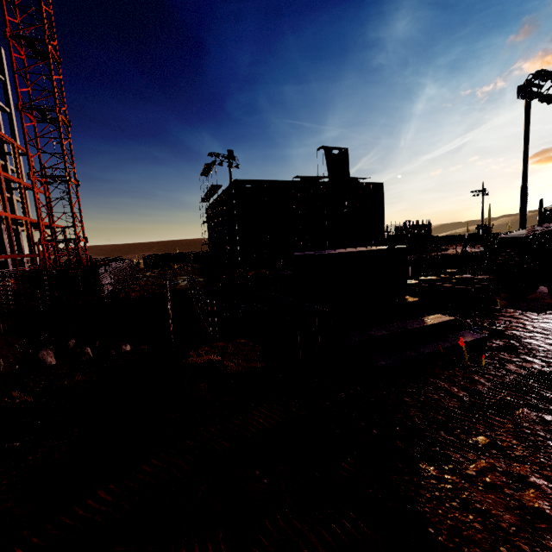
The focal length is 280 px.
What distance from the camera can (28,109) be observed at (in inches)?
827

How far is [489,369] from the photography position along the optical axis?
6852 mm

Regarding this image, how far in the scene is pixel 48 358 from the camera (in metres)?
16.0

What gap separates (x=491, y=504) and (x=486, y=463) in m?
0.74

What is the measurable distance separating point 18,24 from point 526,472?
37919mm

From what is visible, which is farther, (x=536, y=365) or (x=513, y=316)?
(x=513, y=316)

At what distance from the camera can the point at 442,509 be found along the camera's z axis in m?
3.48

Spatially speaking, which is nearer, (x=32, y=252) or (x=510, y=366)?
(x=510, y=366)

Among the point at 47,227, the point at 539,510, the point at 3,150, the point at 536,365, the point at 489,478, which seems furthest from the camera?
the point at 47,227

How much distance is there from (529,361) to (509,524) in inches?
214

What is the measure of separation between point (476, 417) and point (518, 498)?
1.64 meters

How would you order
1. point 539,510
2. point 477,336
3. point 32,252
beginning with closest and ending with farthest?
point 539,510
point 477,336
point 32,252

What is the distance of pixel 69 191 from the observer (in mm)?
22359

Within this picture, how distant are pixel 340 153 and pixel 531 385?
38003 millimetres

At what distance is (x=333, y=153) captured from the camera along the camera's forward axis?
37844 mm

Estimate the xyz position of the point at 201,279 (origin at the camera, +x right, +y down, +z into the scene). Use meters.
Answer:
(-8.03, 0.42, 29.72)

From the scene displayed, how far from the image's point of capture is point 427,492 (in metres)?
3.73

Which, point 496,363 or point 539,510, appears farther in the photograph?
point 496,363

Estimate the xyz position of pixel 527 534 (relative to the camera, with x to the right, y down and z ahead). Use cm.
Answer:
(286, 294, 314)

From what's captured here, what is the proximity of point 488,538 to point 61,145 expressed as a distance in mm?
30130

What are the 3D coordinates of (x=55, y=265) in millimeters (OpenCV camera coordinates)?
(-19662, -962, 24625)

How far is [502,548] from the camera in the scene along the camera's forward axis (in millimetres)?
3012

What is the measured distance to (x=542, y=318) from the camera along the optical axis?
10242 millimetres
